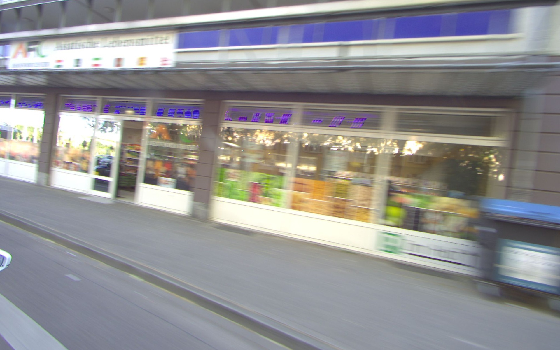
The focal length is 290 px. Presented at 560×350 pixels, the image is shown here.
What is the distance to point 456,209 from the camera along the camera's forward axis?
5.37 m

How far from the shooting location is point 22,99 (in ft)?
35.2

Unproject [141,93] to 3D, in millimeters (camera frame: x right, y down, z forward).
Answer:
(-3931, -2428, 8103)

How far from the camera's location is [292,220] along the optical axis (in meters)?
6.52

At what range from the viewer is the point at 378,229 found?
587 cm

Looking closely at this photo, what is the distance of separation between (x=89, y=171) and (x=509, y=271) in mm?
10414

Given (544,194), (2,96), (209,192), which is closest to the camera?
(544,194)

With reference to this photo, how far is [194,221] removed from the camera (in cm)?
716

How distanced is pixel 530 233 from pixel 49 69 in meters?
10.8

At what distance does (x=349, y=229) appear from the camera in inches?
239

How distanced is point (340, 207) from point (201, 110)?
5.30m

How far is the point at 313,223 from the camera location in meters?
6.36

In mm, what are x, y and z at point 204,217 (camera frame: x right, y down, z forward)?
(-1906, 829, 7181)

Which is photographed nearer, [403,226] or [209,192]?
[403,226]

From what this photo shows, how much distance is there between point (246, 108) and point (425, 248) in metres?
5.06

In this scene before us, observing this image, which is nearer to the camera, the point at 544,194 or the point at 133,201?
the point at 544,194

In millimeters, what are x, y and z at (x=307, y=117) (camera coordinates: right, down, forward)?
(666, -1599, 7308)

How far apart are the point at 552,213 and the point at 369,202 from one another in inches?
108

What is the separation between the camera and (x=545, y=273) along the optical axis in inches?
154

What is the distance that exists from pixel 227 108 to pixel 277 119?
1757 millimetres

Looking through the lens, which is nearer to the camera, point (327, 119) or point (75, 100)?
point (327, 119)

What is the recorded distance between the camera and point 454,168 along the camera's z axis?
5.92 meters

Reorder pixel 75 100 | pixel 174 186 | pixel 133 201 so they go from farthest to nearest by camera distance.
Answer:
pixel 75 100 → pixel 133 201 → pixel 174 186
